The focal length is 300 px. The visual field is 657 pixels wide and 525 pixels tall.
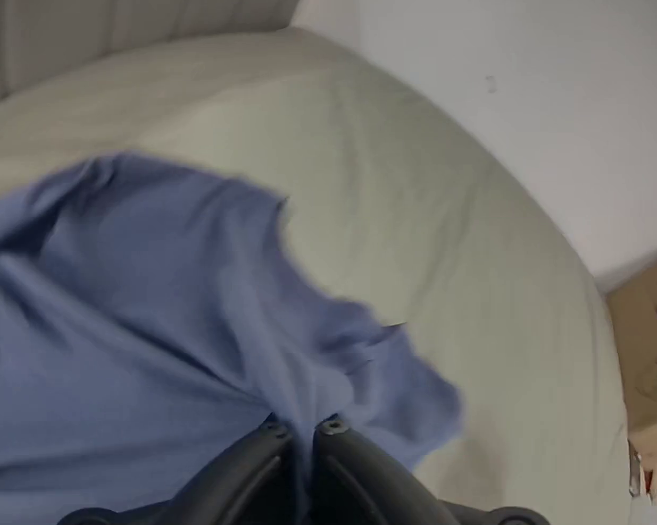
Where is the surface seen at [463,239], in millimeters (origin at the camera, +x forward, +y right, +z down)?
(410, 193, -35)

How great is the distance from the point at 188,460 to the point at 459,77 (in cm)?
98.4

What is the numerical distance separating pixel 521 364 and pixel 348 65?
2.370 feet

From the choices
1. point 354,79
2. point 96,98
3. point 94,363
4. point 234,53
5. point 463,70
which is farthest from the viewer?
point 463,70

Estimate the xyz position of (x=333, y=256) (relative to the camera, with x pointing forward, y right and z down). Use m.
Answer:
(0.272, 0.004, -0.005)

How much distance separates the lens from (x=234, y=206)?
233mm

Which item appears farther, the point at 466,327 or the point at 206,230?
the point at 466,327

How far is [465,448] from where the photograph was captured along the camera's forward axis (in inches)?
8.92

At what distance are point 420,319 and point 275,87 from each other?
38.5 centimetres

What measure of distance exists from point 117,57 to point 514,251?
0.734 m

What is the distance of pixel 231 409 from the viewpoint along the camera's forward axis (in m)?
0.152

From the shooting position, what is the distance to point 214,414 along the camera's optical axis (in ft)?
0.486

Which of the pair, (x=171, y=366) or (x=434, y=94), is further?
(x=434, y=94)

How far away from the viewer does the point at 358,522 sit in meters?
0.057

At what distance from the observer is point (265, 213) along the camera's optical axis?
249mm

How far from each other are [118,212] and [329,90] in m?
0.440

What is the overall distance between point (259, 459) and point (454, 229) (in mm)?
407

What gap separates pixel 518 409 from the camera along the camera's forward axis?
289mm

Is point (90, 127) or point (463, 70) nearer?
point (90, 127)

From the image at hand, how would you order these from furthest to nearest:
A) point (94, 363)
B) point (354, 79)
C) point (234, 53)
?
point (354, 79) → point (234, 53) → point (94, 363)

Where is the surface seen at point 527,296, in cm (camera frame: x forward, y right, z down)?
(43.8, 33.5, 5.0)

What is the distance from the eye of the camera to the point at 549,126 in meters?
0.687

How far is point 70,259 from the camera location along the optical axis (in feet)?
0.488
